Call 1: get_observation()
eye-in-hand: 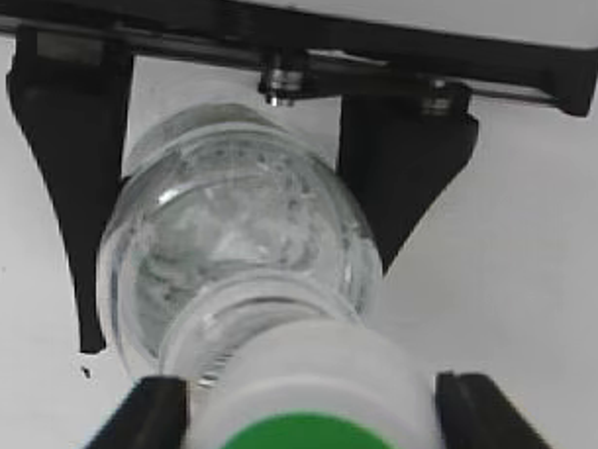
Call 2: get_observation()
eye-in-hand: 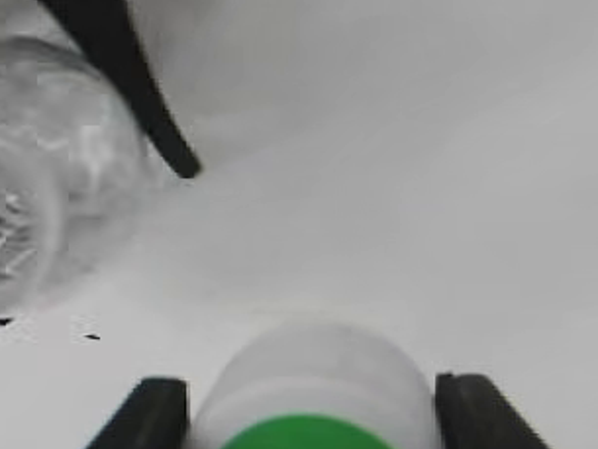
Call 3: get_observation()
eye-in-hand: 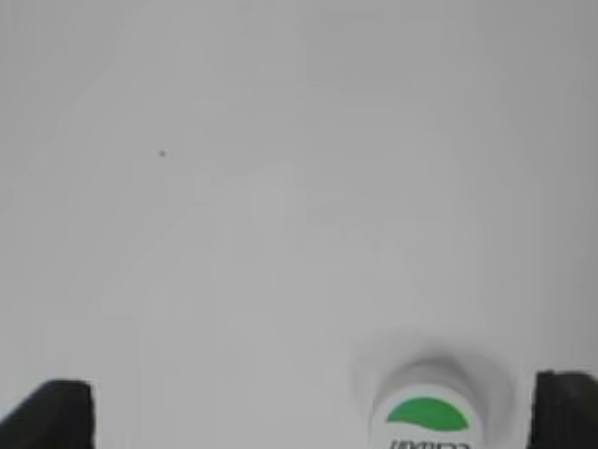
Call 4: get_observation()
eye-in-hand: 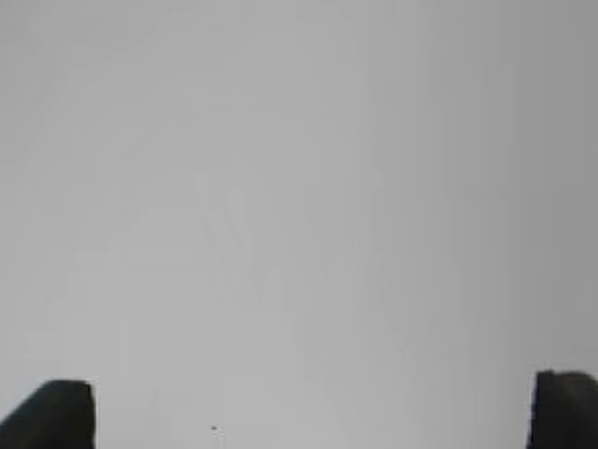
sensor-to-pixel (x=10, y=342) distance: 16.4 inches.
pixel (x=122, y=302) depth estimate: 16.2 inches.
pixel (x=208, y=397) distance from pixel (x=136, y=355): 1.4 inches.
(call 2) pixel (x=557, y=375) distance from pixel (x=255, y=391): 10.0 inches.
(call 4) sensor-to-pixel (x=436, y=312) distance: 15.4 inches.
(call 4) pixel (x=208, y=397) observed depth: 15.8 inches.
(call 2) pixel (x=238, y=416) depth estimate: 4.0 inches.
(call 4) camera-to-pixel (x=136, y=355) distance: 16.0 inches.
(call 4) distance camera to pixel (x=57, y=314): 16.3 inches.
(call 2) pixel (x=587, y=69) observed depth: 12.8 inches.
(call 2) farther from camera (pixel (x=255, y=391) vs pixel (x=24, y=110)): Pixel (x=24, y=110).
